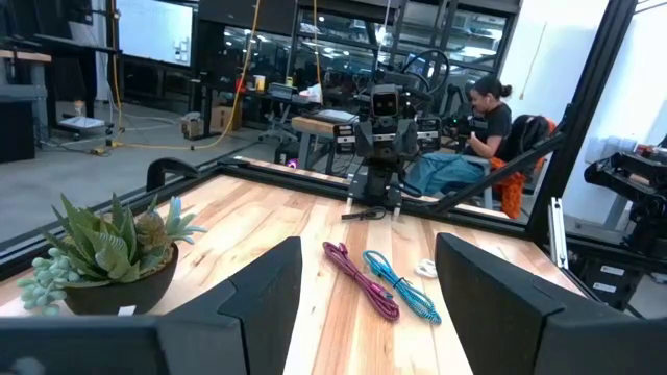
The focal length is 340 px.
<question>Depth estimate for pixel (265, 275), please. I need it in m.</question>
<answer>0.075</answer>
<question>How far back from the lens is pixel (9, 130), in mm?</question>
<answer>2692</answer>
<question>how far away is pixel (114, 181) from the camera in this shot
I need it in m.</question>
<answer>2.747</answer>
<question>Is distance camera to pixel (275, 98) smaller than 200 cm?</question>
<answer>No.</answer>
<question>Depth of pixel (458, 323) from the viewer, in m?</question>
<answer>0.091</answer>
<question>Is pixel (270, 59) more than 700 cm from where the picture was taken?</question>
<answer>No.</answer>
